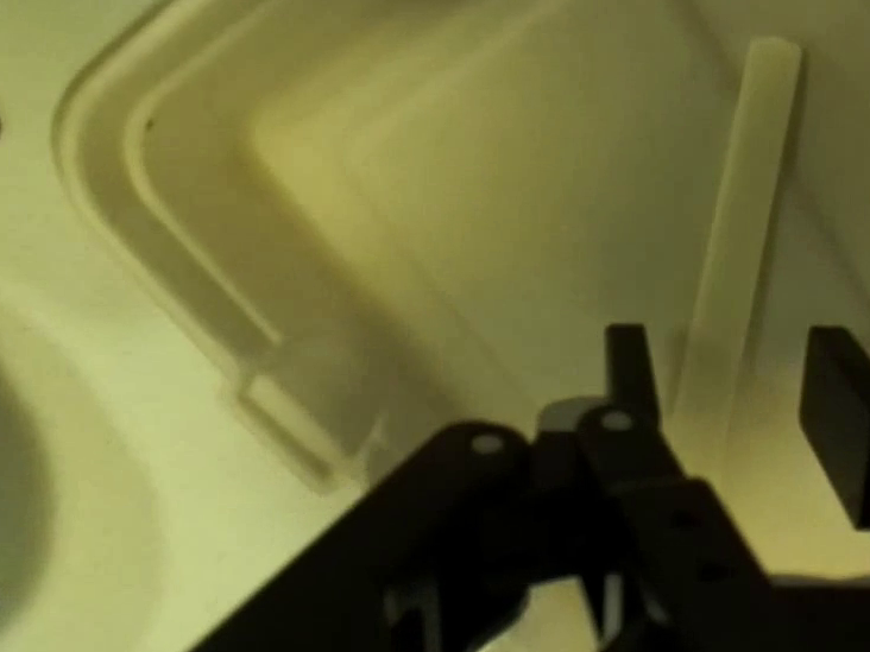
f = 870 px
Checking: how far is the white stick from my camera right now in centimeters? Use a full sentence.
The white stick appears at a camera distance of 18.7 cm.
